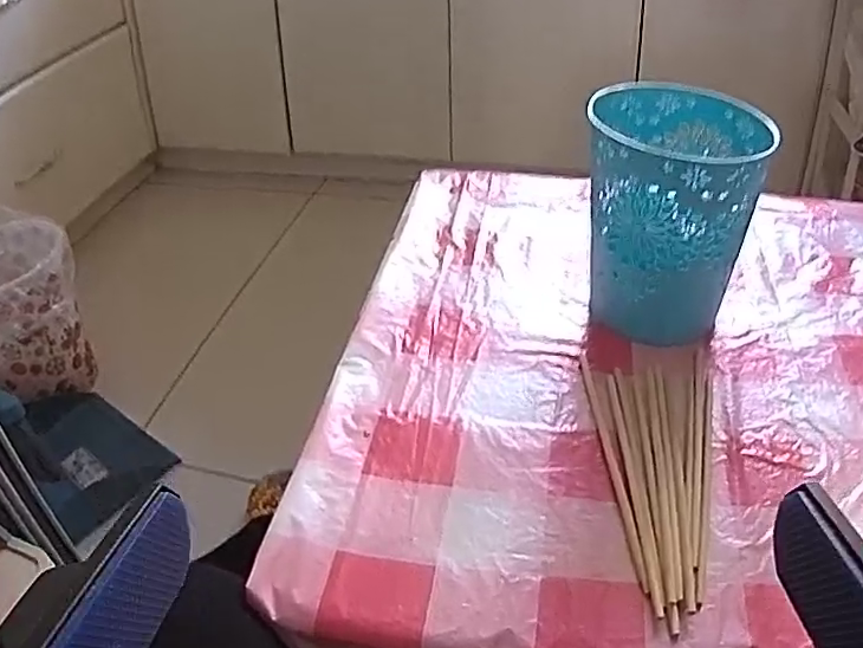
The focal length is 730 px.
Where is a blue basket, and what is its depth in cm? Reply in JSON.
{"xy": [682, 257], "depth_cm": 47.4}
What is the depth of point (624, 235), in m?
0.485
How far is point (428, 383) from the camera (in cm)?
49.1
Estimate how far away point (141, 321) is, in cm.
123.5
